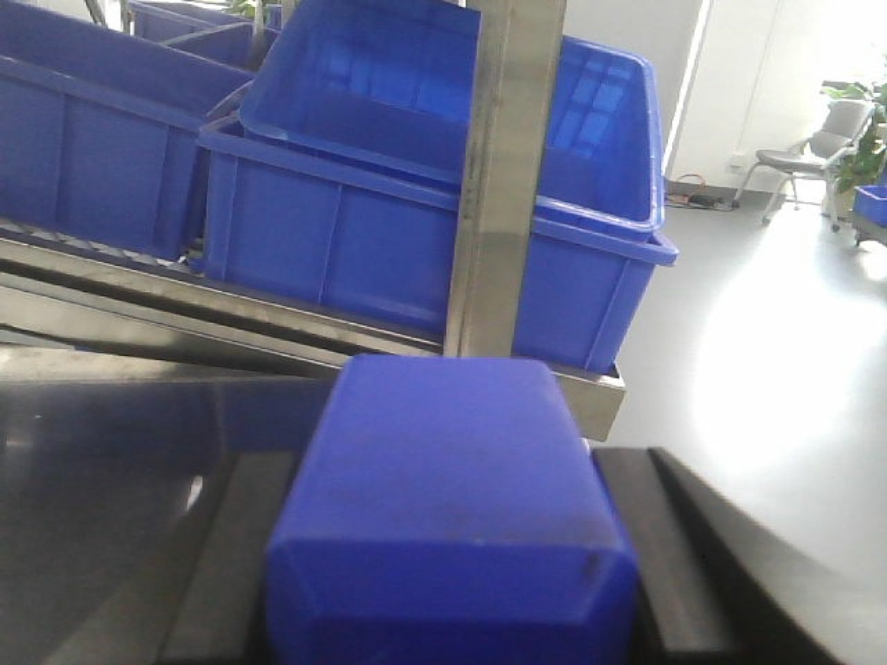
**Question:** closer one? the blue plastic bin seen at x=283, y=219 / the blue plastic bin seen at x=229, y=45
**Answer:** blue plastic bin seen at x=283, y=219

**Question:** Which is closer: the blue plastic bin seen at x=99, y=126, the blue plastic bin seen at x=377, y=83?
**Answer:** blue plastic bin seen at x=99, y=126

